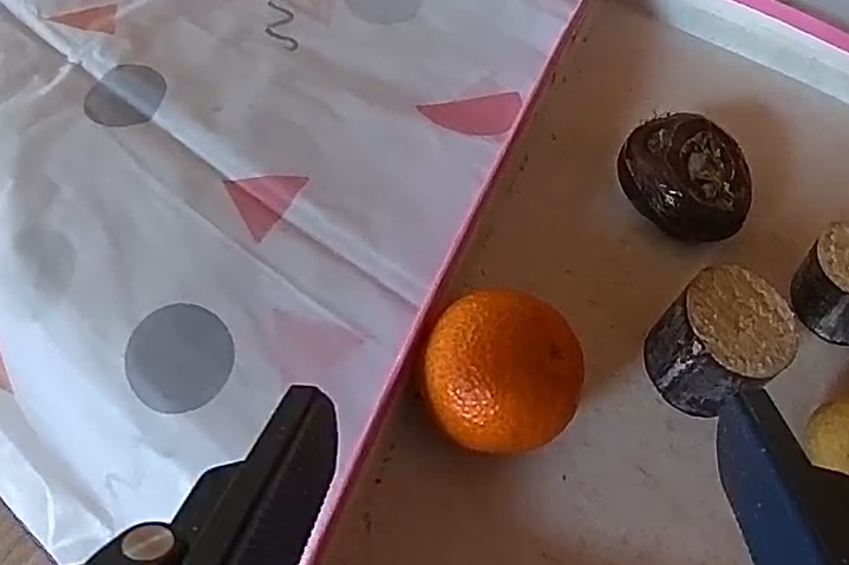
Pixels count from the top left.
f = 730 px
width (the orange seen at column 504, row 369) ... 0.04m.
